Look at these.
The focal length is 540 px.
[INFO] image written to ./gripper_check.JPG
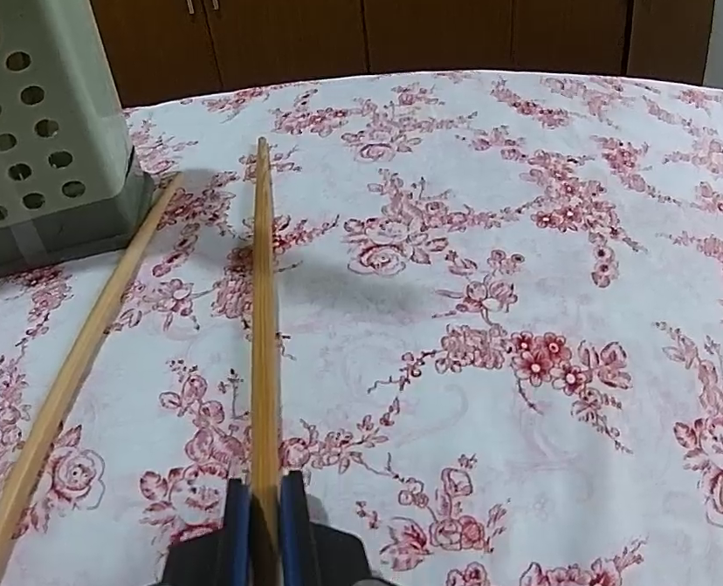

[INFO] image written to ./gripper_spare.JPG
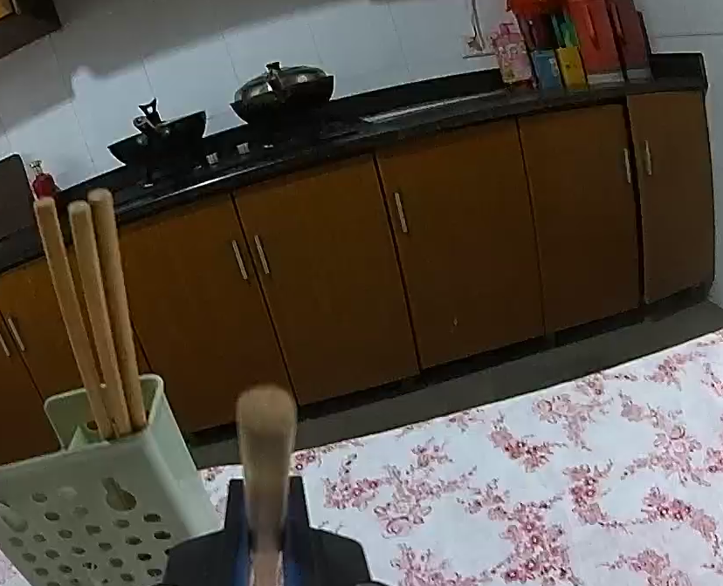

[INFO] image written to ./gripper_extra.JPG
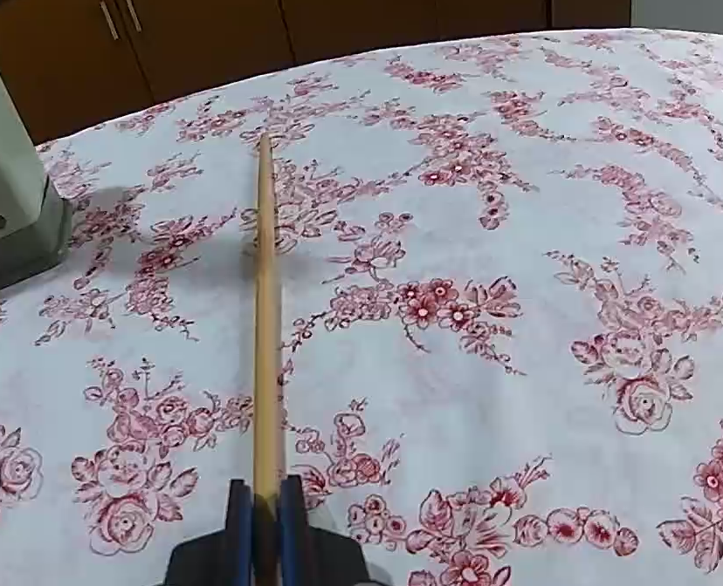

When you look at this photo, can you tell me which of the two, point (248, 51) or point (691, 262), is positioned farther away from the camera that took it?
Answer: Point (248, 51)
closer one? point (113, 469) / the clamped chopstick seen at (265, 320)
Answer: Point (113, 469)
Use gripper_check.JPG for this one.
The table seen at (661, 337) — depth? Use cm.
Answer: 16.1 centimeters
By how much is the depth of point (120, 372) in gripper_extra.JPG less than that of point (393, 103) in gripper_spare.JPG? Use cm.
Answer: 168.3 centimeters
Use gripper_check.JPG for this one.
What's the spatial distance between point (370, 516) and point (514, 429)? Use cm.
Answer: 4.6 centimeters
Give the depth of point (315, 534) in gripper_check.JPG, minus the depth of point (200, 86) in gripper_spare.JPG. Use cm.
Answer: -163.6 centimeters
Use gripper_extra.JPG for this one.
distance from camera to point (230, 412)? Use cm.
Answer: 14.6 centimeters
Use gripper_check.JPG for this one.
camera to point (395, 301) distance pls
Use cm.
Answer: 17.5 centimeters
